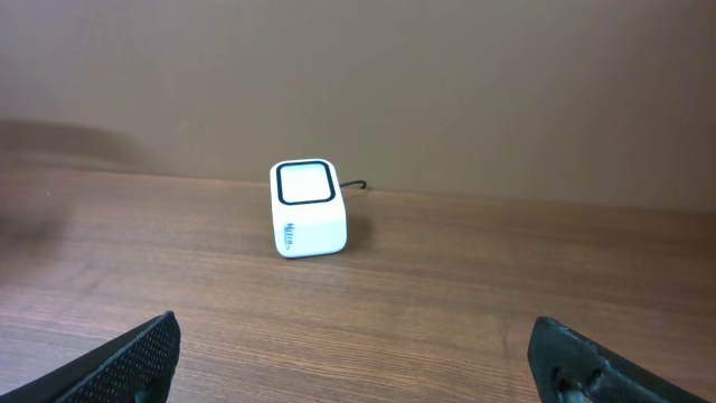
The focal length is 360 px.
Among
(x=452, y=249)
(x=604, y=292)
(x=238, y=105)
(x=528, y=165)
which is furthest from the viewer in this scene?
(x=238, y=105)

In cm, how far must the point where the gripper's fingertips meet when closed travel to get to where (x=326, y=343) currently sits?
25.6

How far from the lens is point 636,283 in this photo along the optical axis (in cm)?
40.2

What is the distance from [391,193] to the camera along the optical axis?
626 millimetres

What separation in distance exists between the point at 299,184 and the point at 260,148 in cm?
21.7

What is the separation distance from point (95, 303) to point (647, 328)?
0.55 m

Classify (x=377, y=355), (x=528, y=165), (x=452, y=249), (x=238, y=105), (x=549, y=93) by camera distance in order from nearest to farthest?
(x=377, y=355) → (x=452, y=249) → (x=549, y=93) → (x=528, y=165) → (x=238, y=105)

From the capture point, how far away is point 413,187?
0.63 m

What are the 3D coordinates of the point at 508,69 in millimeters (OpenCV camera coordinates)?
(222, -188, 519)

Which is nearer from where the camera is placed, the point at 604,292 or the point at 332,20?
the point at 604,292

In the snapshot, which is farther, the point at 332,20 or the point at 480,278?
the point at 332,20

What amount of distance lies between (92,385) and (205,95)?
2.097ft

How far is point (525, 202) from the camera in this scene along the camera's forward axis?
0.59m

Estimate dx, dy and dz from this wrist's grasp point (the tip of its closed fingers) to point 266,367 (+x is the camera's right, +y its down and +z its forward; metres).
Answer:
(-0.074, 0.107, 0.212)

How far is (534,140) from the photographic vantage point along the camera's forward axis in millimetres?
557

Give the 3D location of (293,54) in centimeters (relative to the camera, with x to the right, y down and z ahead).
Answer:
(-9.5, -22.9, 56.7)

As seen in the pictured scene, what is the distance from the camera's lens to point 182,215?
0.56 metres

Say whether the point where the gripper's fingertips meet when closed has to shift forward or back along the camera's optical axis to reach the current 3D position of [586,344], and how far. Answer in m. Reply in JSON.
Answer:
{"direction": "back", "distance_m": 0.020}

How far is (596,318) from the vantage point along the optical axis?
13.97 inches

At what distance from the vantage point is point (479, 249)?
46.8 centimetres

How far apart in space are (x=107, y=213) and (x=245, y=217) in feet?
0.74

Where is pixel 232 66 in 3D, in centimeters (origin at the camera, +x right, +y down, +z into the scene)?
(-20.1, -22.1, 59.6)

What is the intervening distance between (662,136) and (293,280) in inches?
21.97

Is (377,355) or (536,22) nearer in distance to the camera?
(377,355)

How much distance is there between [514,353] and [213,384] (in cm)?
25.7

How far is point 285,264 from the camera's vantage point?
441 millimetres

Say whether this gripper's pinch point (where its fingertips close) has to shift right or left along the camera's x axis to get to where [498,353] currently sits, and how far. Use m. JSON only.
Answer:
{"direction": "right", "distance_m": 0.127}
